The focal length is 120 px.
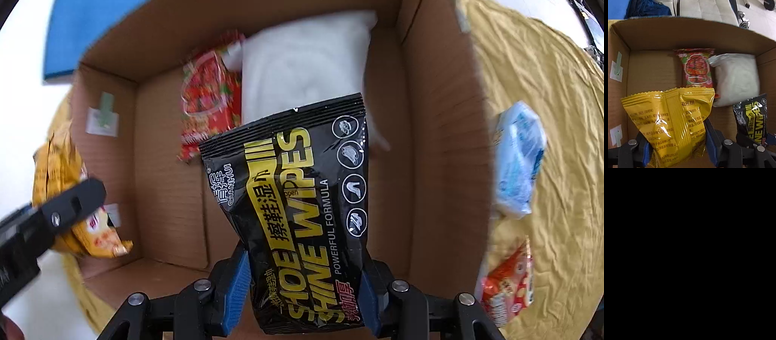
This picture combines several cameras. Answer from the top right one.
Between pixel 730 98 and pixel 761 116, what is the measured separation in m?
0.068

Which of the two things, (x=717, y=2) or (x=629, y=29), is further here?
(x=717, y=2)

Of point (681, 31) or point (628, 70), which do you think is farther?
point (628, 70)

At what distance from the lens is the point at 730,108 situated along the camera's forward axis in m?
0.253

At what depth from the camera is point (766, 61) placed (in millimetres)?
231

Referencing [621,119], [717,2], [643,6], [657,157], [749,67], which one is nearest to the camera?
[657,157]

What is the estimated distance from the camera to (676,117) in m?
0.090

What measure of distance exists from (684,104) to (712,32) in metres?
0.145

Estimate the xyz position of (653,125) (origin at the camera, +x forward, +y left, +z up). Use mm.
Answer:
(81, 29, -32)

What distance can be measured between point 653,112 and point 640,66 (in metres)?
0.172

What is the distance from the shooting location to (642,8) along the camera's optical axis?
18.96 inches

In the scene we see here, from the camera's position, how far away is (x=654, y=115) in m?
0.084

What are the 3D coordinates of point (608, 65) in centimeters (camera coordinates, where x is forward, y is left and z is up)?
(13.8, 12.5, 3.1)

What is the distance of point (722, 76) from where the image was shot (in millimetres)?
210

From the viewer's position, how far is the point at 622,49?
0.178m

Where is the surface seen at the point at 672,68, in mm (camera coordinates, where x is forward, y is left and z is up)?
(236, 40, 32)

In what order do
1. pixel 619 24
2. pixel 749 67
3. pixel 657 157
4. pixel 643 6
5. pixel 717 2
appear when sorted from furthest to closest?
pixel 717 2 → pixel 643 6 → pixel 749 67 → pixel 619 24 → pixel 657 157

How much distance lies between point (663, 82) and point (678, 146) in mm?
163

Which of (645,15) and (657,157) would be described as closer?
(657,157)

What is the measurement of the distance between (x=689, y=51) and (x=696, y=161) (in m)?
0.249

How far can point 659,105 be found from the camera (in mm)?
88

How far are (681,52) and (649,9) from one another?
499 millimetres

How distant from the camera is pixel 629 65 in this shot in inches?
8.60
